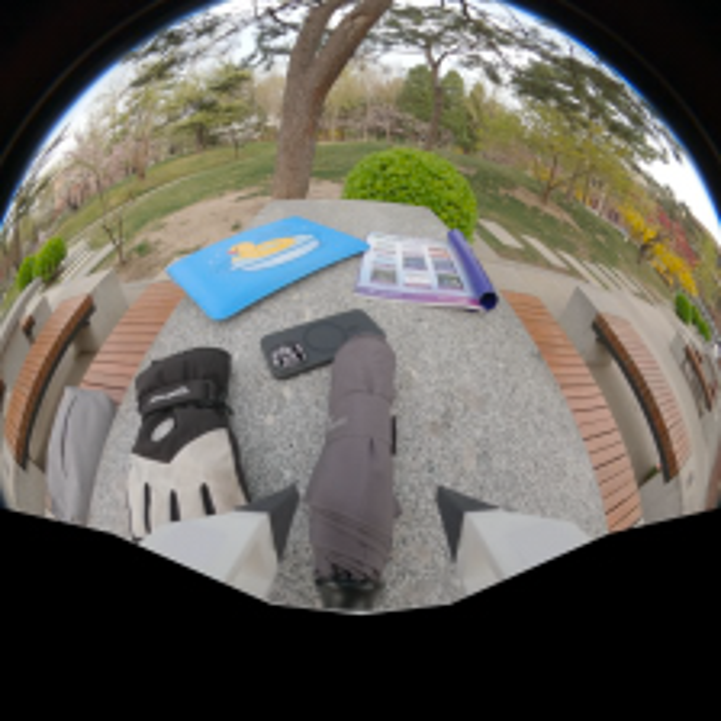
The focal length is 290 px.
Find how much deeper the spot at pixel (500, 413) is than the spot at pixel (400, 461) in this image. Use cm. No need to be exact. Answer: roughly 4 cm
By how much does the camera's distance to the spot at pixel (455, 268) exceed its distance to the spot at pixel (175, 333) in cm? No need to be exact. Answer: roughly 16 cm
closer one? the spot at pixel (378, 162) / the spot at pixel (320, 416) Answer: the spot at pixel (320, 416)
Is the spot at pixel (275, 452) less than 34 cm away from where the picture was taken? Yes or no? Answer: yes
Taking depth into account, what's the distance between the spot at pixel (320, 416) and the spot at pixel (400, 461) in cm? No need to be exact. Answer: roughly 9 cm
